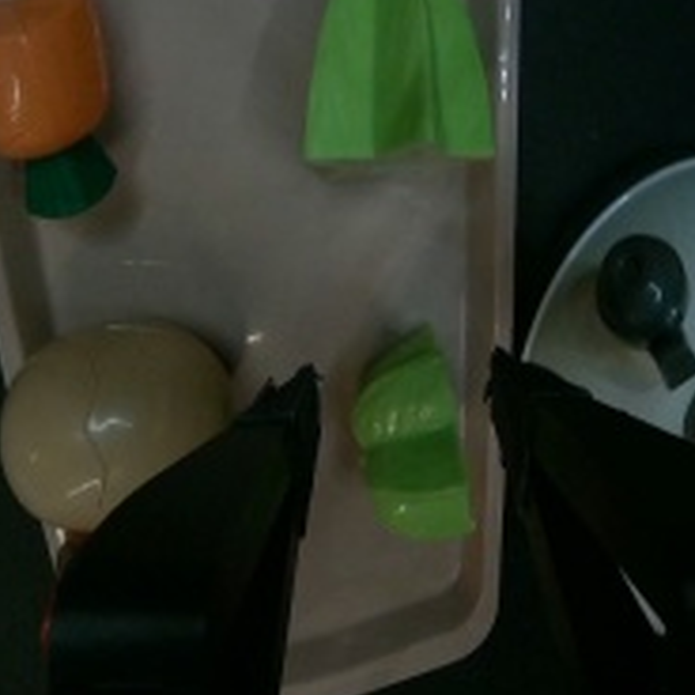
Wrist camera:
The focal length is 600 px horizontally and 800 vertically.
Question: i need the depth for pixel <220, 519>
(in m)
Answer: About 0.084 m.

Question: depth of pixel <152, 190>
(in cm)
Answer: About 16.7 cm.

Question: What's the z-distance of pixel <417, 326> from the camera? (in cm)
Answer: About 19.2 cm.

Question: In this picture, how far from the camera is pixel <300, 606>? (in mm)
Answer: About 220 mm.

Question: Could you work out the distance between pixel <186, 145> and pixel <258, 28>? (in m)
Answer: About 0.031 m.

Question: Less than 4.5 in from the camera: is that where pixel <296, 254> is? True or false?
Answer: False.

